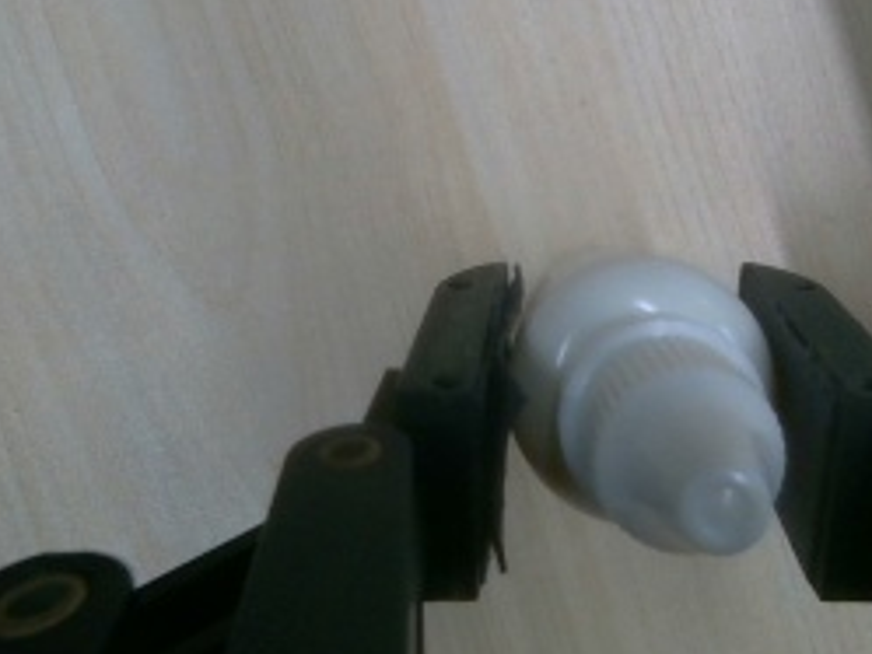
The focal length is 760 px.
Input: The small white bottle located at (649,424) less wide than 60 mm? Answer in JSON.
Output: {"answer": true}
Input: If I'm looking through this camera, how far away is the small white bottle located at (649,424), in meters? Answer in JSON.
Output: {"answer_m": 0.072}
